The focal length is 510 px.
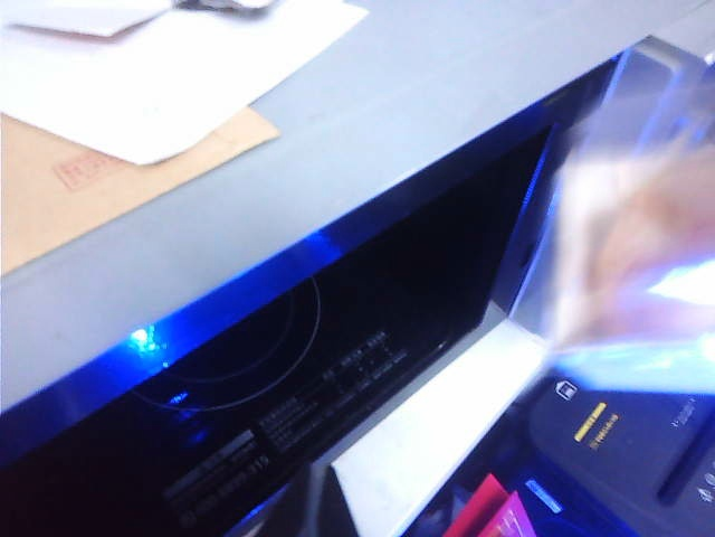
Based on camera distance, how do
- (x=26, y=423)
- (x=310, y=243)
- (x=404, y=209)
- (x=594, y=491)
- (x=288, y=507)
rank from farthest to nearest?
(x=594, y=491) > (x=404, y=209) > (x=310, y=243) > (x=26, y=423) > (x=288, y=507)

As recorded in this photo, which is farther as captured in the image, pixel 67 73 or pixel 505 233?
pixel 505 233

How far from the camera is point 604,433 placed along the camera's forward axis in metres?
0.633

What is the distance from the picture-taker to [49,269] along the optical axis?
0.139 metres

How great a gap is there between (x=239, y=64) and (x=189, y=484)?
9.77 inches

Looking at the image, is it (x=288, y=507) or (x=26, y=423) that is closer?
(x=288, y=507)

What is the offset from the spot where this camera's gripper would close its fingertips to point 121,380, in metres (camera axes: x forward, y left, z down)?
(0.043, 0.057, -0.008)

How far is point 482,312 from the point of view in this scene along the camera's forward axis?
0.375m

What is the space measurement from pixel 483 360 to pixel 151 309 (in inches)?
12.36

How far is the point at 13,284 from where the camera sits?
0.136m

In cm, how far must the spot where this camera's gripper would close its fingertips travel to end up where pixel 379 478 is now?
28.9

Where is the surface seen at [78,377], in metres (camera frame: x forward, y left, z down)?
(0.125, 0.071, 0.027)

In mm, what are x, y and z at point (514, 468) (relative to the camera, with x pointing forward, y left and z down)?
(667, -193, 259)

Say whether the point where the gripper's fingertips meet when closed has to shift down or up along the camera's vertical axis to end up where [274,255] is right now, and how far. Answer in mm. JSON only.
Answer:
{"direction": "up", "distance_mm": 42}

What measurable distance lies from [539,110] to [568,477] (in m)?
0.533

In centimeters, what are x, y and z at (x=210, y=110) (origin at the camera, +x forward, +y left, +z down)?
(18.3, 5.6, -5.7)

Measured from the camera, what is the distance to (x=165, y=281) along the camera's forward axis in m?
0.139

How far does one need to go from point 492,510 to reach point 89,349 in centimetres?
53.3

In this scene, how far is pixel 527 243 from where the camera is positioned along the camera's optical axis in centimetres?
34.2

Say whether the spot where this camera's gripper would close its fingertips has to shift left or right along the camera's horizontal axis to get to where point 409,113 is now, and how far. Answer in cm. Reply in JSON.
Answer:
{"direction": "right", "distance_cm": 2.5}

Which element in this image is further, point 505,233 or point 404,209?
point 505,233

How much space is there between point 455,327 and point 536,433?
12.93 inches

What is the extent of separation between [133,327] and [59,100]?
0.105 meters

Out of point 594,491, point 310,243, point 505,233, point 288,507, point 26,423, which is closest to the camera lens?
point 288,507

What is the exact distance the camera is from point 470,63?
8.42 inches

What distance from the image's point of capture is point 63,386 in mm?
124

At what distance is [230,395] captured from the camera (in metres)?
0.349
